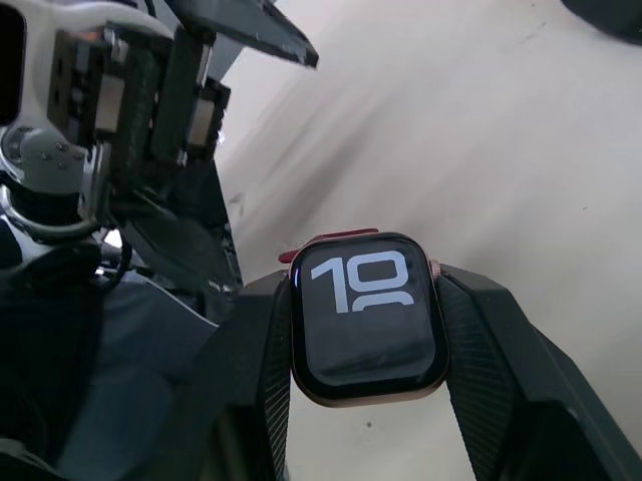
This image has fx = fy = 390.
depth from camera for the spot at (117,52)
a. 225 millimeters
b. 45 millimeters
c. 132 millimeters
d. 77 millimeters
c.
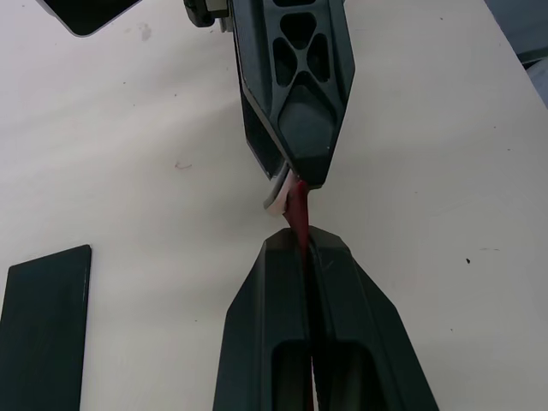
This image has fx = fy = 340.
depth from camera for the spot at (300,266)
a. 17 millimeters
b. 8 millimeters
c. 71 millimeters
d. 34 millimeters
c.
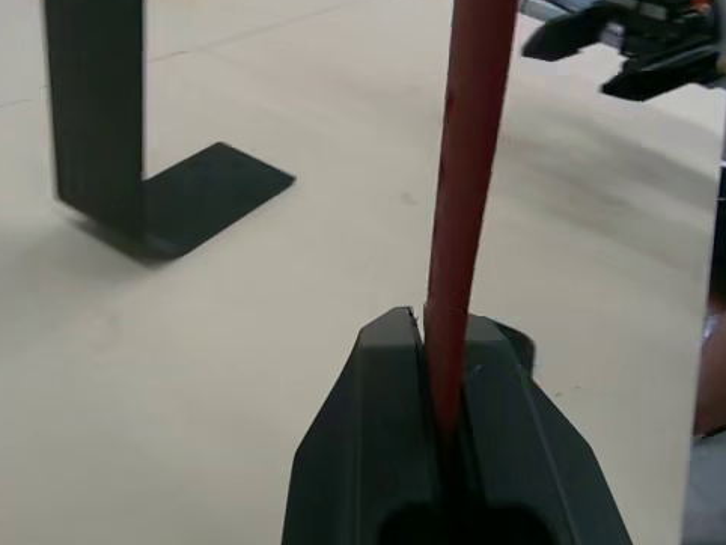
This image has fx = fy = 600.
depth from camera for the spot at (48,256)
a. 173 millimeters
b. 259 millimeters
b.
